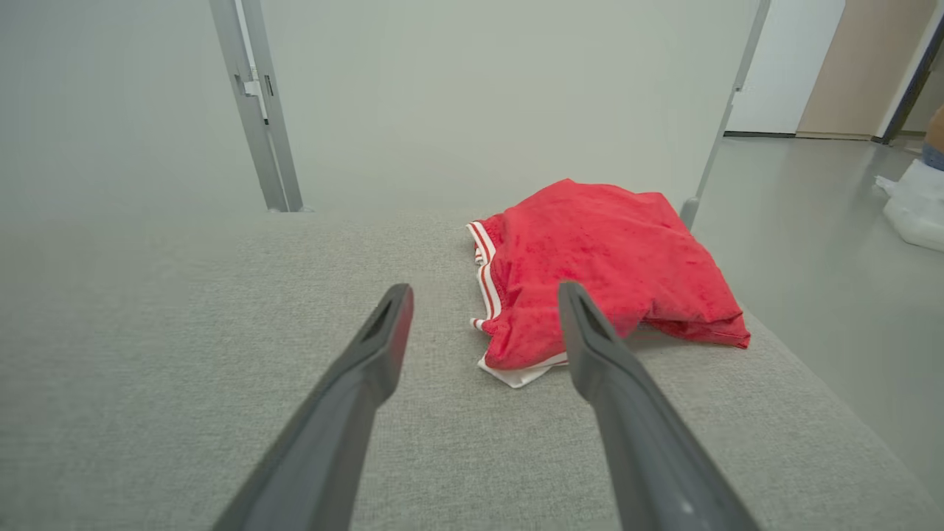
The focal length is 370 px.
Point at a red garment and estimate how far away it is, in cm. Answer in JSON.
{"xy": [598, 234], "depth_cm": 28.2}
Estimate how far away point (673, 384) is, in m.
0.251
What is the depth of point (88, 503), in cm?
17.0
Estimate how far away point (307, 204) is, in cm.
81.0
